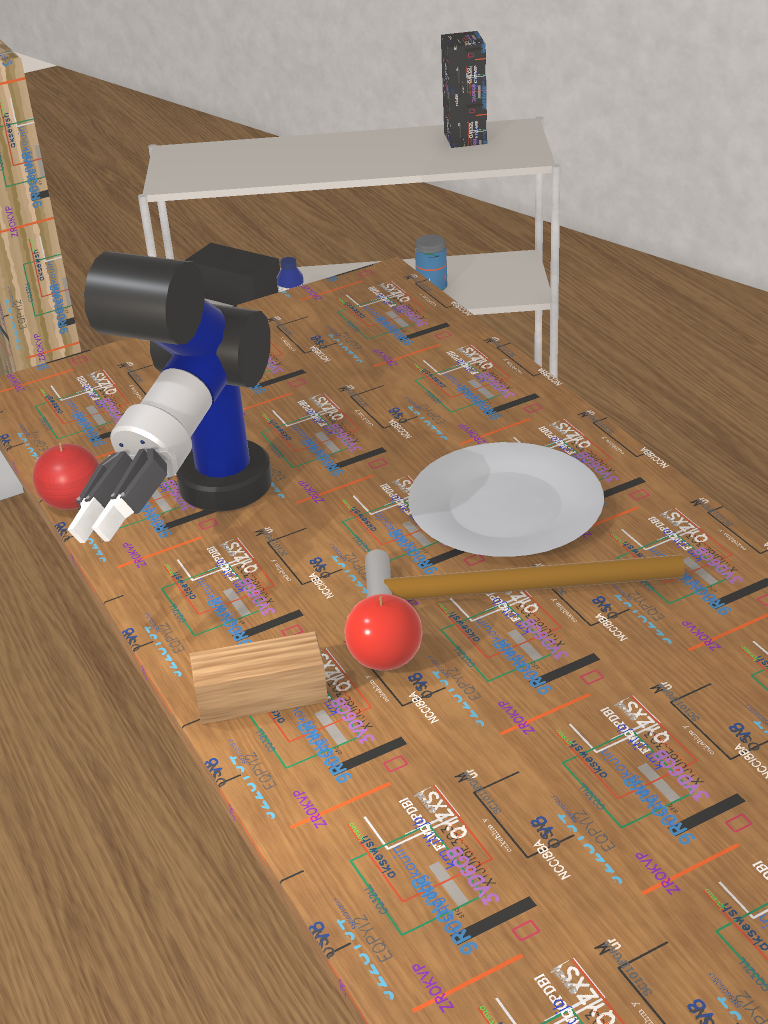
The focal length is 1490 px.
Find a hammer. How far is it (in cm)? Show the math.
Position in the image: (517, 577)
Edge pixels: (366, 573), (660, 579)
Size in the image = √((660 - 366)² + (579 - 573)²) = 294 px
Physical size ≈ 31.6 cm
Depth = focal length · physical size / size in the image = 1490 · 31.6 / 294 = 160.1 cm
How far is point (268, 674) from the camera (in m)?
1.443
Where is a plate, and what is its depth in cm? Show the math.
Position in the image: (506, 499)
Edge pixels: (408, 499), (603, 499)
Size in the image = 603 - 408 = 195 px
Physical size ≈ 22.4 cm
Depth = focal length · physical size / size in the image = 1490 · 22.4 / 195 = 171.2 cm
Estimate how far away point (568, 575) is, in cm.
158.5
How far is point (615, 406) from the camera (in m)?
3.597
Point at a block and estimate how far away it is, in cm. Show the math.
Position in the image: (258, 677)
Edge pixels: (195, 688), (323, 666)
Size in the image = √((323 - 195)² + (688 - 666)²) = 130 px
Physical size ≈ 12.6 cm
Depth = focal length · physical size / size in the image = 1490 · 12.6 / 130 = 144.4 cm
